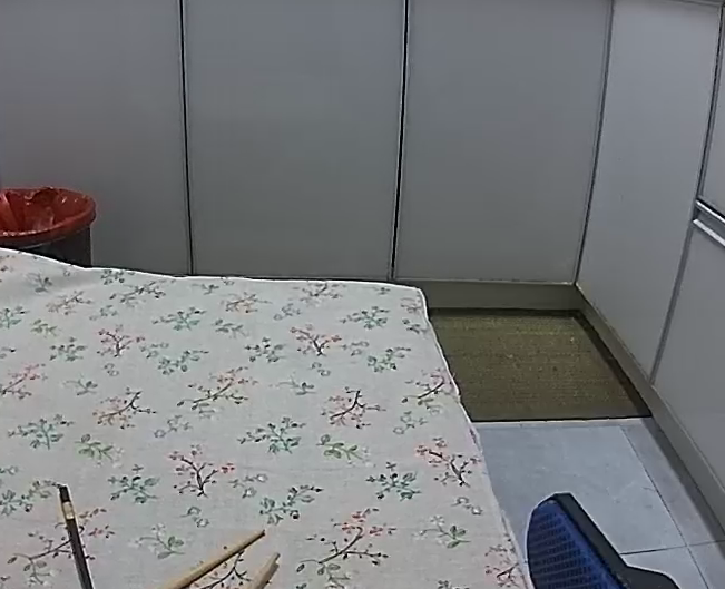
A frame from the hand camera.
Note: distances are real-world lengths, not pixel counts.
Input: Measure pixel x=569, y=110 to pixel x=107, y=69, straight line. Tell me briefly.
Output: The distance is about 86.6 centimeters.
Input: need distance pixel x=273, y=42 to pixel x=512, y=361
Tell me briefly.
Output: Approximately 73.2 centimeters.
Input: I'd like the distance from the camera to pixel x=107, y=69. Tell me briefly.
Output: 113.7 centimeters or so.
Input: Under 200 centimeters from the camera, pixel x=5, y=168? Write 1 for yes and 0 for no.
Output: 1
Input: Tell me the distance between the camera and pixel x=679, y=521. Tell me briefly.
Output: Around 91.0 centimeters.
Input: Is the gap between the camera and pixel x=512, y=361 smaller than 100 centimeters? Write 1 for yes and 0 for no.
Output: 0
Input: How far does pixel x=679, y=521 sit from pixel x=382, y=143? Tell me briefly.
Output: Best guess: 82.6 centimeters.
